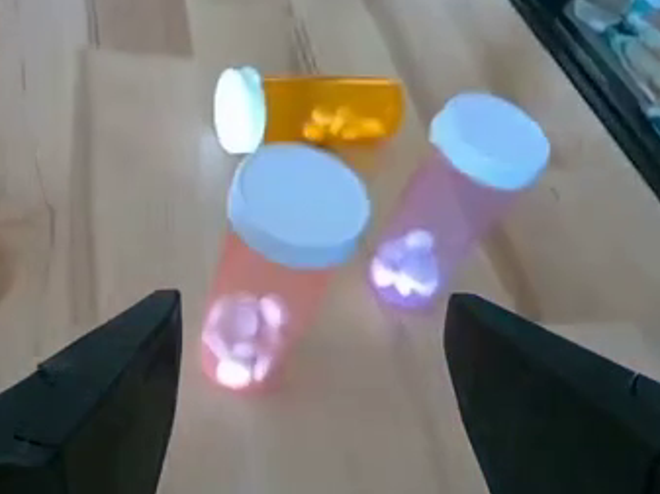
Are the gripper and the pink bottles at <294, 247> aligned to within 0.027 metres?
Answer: Yep.
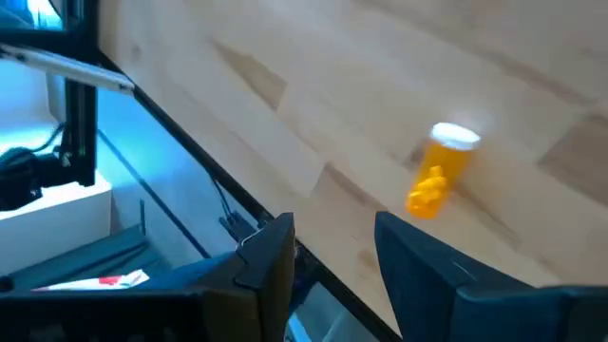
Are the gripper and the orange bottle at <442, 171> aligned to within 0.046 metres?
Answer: Nope.
